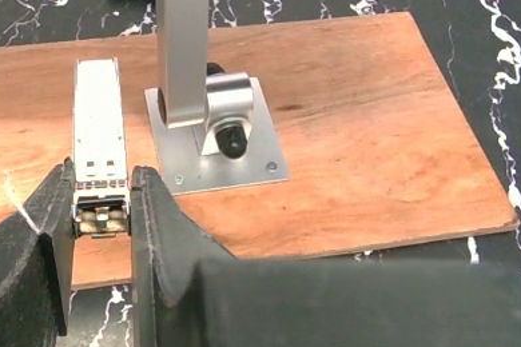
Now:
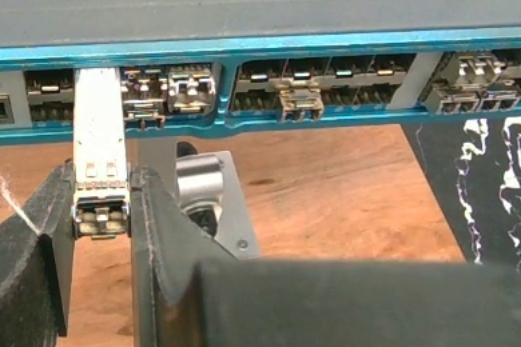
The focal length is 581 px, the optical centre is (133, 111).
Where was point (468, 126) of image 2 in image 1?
[501, 56]
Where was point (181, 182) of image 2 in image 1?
[210, 97]
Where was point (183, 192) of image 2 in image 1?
[212, 106]
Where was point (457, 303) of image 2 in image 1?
on the gripper
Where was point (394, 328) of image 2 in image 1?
on the gripper
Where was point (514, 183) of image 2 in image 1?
out of view
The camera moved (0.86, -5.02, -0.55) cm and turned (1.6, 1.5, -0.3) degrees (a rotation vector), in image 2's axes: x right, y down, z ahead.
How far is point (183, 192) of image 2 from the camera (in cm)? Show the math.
Same point in image 1: (212, 106)
Lens distortion: small
Without the rotation = (212, 106) rotated by (-1.6, -1.5, 0.3) degrees = (197, 123)
Shift in y = 123 − 192 = -69 px
Pixels from centre = 123 − 111 = 12 px
Depth = (focal length × move down − pixels from centre × move ahead) ÷ shift = (581 × (-5.02) − 12 × (-0.55)) ÷ (-69) = (-2916.62 − (-6.6)) ÷ (-69) = -2910.02 ÷ (-69) = 42.2 cm
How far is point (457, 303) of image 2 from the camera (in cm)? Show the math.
Same point in image 1: it moves with the camera, so can't triangulate
Depth ≈ 3.3 cm
